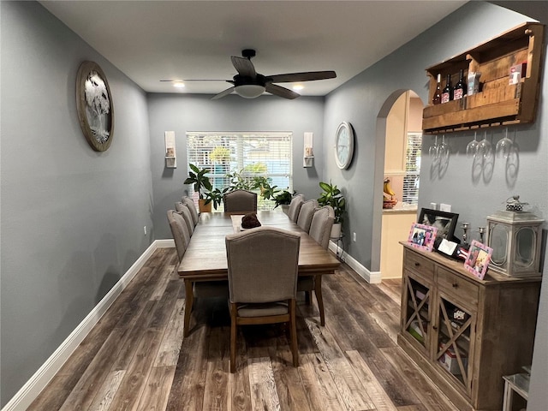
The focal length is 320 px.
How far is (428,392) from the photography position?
210 cm

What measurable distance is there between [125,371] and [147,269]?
92.7 inches

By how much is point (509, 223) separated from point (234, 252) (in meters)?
1.62

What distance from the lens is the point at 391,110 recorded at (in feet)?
13.4

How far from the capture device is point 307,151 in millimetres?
5812

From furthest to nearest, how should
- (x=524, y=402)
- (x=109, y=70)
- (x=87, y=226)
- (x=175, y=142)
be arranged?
(x=175, y=142) > (x=109, y=70) > (x=87, y=226) > (x=524, y=402)

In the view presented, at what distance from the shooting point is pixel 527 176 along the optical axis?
184cm

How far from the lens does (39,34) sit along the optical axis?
7.43 ft

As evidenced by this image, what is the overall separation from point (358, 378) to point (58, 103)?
121 inches

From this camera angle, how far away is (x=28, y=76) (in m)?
2.12

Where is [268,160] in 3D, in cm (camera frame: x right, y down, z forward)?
(-10, -84, 589)

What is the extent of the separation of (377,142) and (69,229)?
3.29 metres

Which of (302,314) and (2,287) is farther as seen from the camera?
(302,314)

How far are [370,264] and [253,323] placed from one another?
2.16 metres

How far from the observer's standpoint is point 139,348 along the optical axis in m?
2.60

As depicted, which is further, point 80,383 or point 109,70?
point 109,70

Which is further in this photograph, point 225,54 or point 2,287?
point 225,54

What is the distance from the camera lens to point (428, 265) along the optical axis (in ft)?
7.23

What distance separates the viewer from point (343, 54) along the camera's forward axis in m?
3.41

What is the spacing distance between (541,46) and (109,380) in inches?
134

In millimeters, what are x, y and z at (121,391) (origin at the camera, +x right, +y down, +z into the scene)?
(-1026, 1250, 2115)

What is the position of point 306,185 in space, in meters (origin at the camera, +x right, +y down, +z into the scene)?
(0.61, -0.38, 5.97)

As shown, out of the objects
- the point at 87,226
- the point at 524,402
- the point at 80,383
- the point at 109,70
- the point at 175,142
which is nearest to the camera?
the point at 524,402
